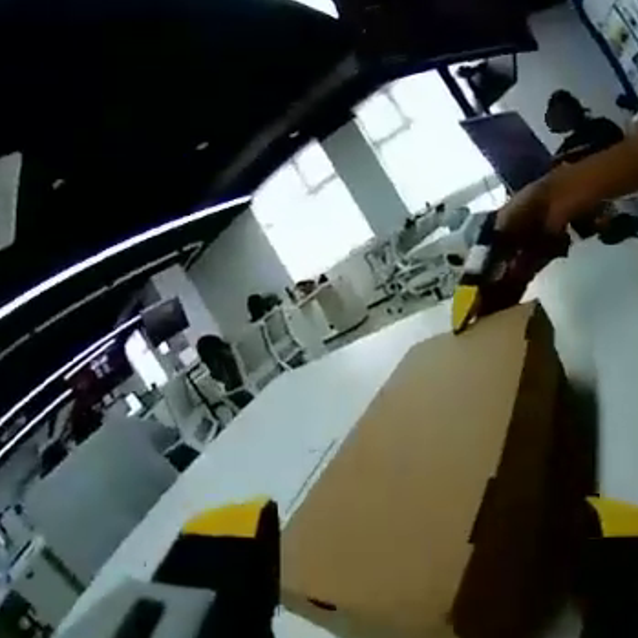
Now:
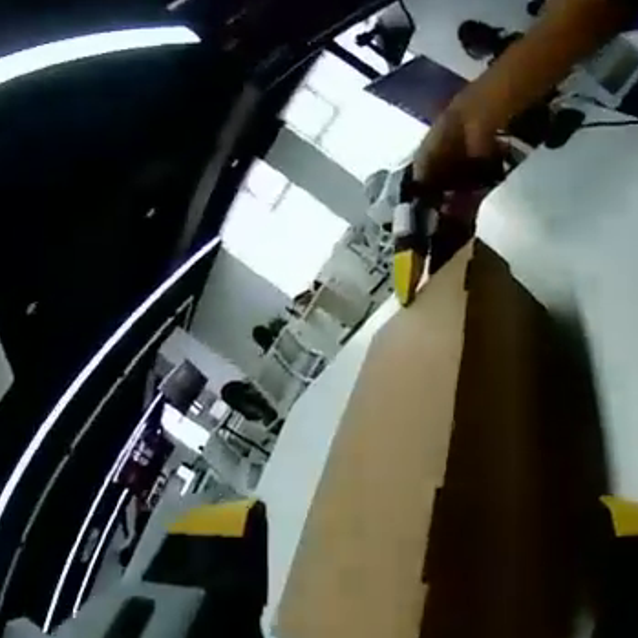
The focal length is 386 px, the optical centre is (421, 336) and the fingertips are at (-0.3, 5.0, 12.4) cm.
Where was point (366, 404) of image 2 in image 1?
[395, 406]
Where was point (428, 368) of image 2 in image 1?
[472, 393]
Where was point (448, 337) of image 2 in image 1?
[501, 373]
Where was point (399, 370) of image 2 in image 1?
[437, 387]
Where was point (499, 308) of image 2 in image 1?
[544, 363]
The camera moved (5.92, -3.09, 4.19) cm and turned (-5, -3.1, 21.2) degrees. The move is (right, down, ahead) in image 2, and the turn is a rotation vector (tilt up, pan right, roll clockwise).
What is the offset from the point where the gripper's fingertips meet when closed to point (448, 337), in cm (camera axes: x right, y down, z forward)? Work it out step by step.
Match in image 1: (501, 373)
Lens distortion: small
Corrected for the turn = (501, 373) rotated by (5, 3.1, -21.2) degrees = (524, 305)
Shift in x = 524 - 448 = 76 px
Pixels from centre = 524 - 421 = 103 px
Depth = (focal length * move right - pixels from centre * move ahead) / shift = (386 * 5.92 - 103 * 4.19) / 76 = (2285.12 - 431.57) / 76 = 1853.55 / 76 = 24.4 cm
Right of the camera = (x - centre x) * depth / focal length = (448 - 421) * 24.4 / 386 = 1.7 cm
Down from the camera = (y - centre y) * depth / focal length = (337 - 336) * 24.4 / 386 = 0.1 cm
From the fingertips = (right, down, depth) - fingertips = (1.7, 0.1, 24.4) - (-0.3, 5.0, 12.4) = (2.0, -4.9, 12.0) cm
Between the fingers? no
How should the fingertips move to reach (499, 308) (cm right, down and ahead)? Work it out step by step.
Match in image 1: (544, 363)
Lens distortion: small
Corrected for the turn = (544, 363) rotated by (5, 3.1, -21.2) degrees = (563, 279)
Shift in x = 563 - 499 = 64 px
Pixels from centre = 563 - 421 = 142 px
Depth = (focal length * move right - pixels from centre * move ahead) / shift = (386 * 5.92 - 142 * 4.19) / 64 = (2285.12 - 594.98) / 64 = 1690.14 / 64 = 26.4 cm
Right of the camera = (x - centre x) * depth / focal length = (499 - 421) * 26.4 / 386 = 5.3 cm
Down from the camera = (y - centre y) * depth / focal length = (308 - 336) * 26.4 / 386 = -1.9 cm
From the fingertips = (right, down, depth) - fingertips = (5.3, -1.9, 26.4) - (-0.3, 5.0, 12.4) = (5.6, -6.9, 14.0) cm
Between the fingers? no
